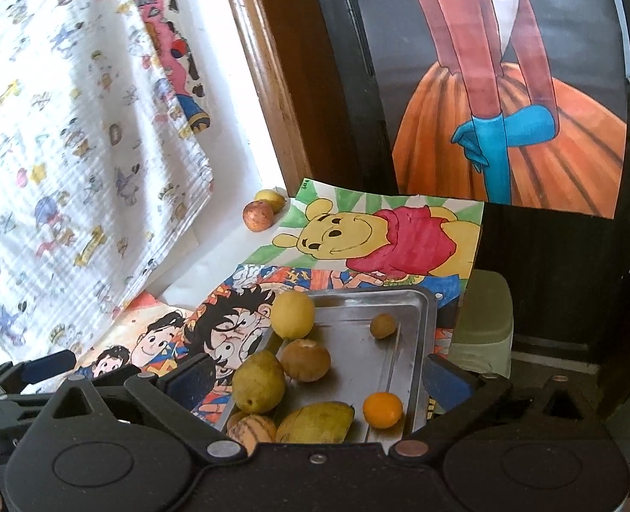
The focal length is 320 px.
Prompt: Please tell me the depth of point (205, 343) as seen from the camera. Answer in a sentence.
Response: The camera is 41 cm from point (205, 343).

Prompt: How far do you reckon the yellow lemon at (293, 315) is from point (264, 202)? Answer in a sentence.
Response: They're about 34 cm apart.

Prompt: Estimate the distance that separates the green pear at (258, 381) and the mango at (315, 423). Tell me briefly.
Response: Approximately 8 cm.

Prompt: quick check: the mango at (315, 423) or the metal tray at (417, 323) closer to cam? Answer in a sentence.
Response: The mango is the nearer one.

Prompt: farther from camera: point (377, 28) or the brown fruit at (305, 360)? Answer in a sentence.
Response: I'd go with point (377, 28).

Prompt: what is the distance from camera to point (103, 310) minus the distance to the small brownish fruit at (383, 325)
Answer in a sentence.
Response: Point (103, 310) sits 10 cm further back.

